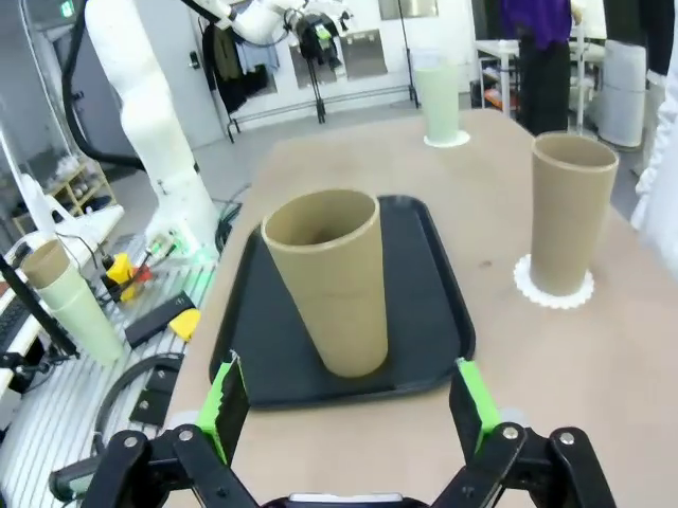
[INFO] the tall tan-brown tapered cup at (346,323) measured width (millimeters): 71
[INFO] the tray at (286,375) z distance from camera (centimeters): 36
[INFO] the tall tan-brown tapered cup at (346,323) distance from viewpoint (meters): 0.29
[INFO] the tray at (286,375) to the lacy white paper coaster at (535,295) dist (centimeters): 27
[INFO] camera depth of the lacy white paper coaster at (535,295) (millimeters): 380
